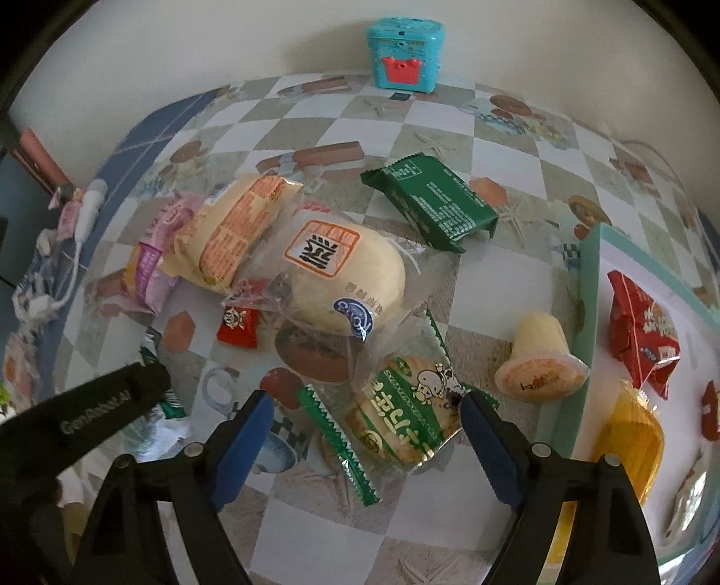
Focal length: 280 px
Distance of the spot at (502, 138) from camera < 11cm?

No.

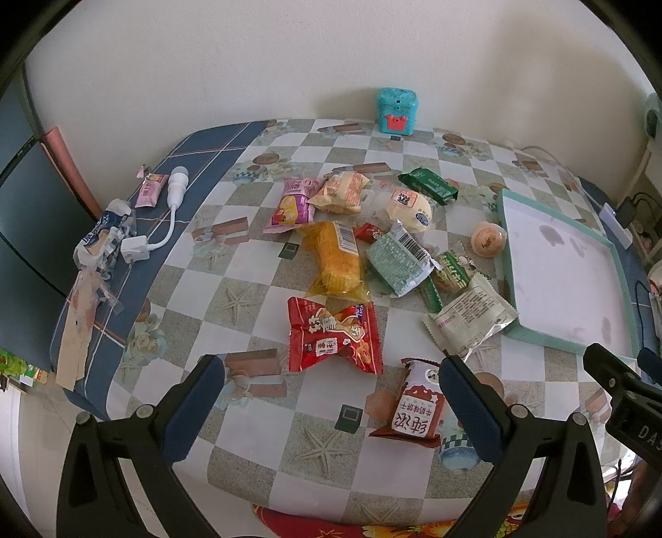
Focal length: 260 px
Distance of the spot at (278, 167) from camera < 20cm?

No.

